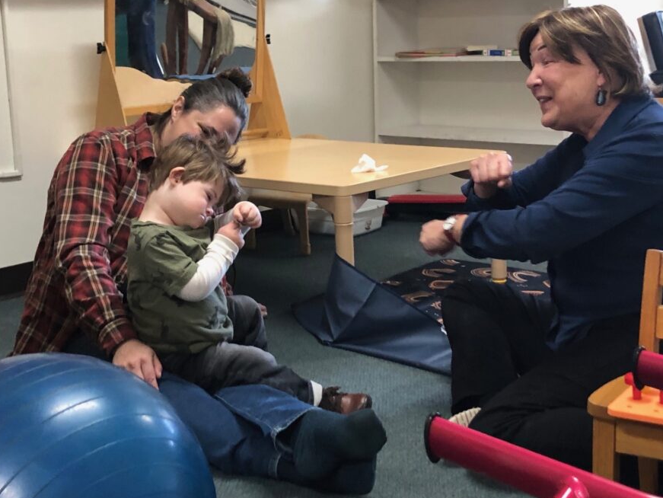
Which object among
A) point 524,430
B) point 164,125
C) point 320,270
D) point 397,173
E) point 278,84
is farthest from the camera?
point 278,84

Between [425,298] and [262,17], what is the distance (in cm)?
139

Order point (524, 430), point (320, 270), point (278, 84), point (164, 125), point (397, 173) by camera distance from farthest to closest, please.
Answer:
point (278, 84)
point (320, 270)
point (397, 173)
point (164, 125)
point (524, 430)

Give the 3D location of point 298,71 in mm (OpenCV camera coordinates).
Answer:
(-152, -807, 4195)

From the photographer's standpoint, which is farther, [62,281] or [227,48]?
[227,48]

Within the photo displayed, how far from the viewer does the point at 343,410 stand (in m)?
1.96

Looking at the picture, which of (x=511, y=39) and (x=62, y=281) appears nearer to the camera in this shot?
(x=62, y=281)

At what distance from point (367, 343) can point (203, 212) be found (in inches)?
34.9

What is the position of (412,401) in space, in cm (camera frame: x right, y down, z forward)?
(19, 36, 217)

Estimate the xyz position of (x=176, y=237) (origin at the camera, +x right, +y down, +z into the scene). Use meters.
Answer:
(-0.30, -0.02, 1.77)

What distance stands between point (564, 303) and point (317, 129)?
2648 millimetres

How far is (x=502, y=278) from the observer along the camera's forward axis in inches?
123

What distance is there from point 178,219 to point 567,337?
80 cm

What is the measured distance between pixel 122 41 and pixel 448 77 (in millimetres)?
1967

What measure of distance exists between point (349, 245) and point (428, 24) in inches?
96.8

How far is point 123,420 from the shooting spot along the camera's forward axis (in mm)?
1218

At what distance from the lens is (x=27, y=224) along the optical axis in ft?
10.9

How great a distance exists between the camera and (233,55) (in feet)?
12.0

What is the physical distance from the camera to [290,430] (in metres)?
1.74

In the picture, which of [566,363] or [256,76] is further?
[256,76]

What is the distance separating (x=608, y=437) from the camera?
150 centimetres

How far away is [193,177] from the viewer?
5.85 ft

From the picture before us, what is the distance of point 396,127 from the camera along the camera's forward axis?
471cm
